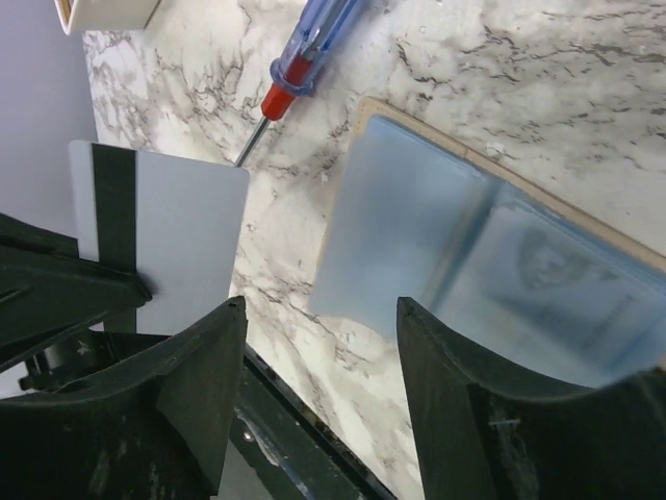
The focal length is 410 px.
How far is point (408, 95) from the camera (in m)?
0.174
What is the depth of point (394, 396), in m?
0.228
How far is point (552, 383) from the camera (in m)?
0.069
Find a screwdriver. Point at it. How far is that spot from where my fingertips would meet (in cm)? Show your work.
Where the fingertips would meet: pixel (320, 306), depth ≈ 14.9 cm
Screwdriver: pixel (327, 20), depth ≈ 17.5 cm
Ahead = object depth - fingertip depth = 17.5 - 14.9 = 2.6 cm
Right of the fingertips ≈ 0.2 cm
Down from the fingertips ≈ -12.0 cm
Straight-line distance = √(ahead² + right² + down²) = √(2.6² + 0.2² + (-12.0)²) = 12.3 cm
